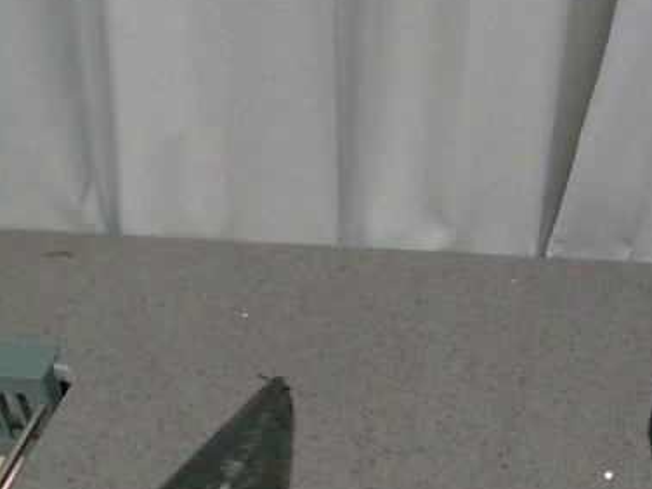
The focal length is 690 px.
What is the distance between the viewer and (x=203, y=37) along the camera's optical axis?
22.02 inches

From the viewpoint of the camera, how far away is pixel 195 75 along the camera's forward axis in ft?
1.894

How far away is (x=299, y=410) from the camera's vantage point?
47.5 cm

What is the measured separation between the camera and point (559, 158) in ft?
1.925

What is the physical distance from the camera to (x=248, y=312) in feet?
1.857

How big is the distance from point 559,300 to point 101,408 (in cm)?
37.2

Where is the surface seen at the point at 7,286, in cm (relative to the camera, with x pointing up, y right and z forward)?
(-3.6, -26.1, 59.9)

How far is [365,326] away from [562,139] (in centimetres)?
23.2

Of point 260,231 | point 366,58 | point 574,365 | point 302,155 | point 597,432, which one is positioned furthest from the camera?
point 260,231

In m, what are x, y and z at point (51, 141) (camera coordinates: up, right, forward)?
(0.089, -0.236, 0.631)

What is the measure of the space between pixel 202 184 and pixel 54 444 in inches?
10.28

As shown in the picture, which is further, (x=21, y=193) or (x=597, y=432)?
(x=21, y=193)

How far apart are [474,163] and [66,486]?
0.389m

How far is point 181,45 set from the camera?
56.5cm

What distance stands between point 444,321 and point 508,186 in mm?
135

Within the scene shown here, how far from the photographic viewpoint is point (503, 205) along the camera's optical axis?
605 millimetres

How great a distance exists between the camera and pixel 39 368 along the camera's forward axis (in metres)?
0.496

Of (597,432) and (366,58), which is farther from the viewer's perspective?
(366,58)

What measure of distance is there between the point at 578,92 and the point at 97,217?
446 mm

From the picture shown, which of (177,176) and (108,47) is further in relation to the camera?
(177,176)

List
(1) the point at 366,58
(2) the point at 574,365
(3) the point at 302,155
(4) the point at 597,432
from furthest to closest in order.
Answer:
(3) the point at 302,155 → (1) the point at 366,58 → (2) the point at 574,365 → (4) the point at 597,432

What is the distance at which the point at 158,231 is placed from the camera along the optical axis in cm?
66.3

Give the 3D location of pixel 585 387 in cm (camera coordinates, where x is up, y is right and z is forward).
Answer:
(-10.6, 19.2, 49.2)
